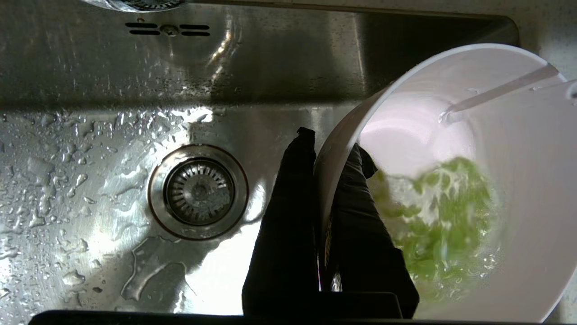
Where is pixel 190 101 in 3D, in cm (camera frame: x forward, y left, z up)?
(34.0, 11.4, 7.4)

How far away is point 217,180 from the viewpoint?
36.5 centimetres

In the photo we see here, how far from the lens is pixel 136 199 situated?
1.114 ft

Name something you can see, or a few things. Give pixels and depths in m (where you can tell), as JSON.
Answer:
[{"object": "steel sink", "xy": [89, 90], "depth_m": 0.283}, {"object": "round drain", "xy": [198, 192], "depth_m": 0.361}, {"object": "bowl", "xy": [523, 188]}]

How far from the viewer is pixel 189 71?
0.261m

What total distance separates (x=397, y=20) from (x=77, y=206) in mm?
359

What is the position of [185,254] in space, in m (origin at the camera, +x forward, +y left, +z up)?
(0.358, 0.127, -0.108)

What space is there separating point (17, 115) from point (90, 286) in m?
0.197

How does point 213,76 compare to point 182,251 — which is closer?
point 213,76

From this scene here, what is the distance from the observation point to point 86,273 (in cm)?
32.5

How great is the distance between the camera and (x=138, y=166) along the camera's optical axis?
0.337 meters

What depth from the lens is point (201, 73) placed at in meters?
0.270

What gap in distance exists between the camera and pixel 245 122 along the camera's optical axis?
369mm

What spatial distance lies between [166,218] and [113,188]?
0.066 m

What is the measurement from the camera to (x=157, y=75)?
264mm

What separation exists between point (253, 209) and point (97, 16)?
25.8 cm

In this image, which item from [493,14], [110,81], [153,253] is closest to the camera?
[493,14]

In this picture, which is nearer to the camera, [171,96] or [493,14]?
[493,14]
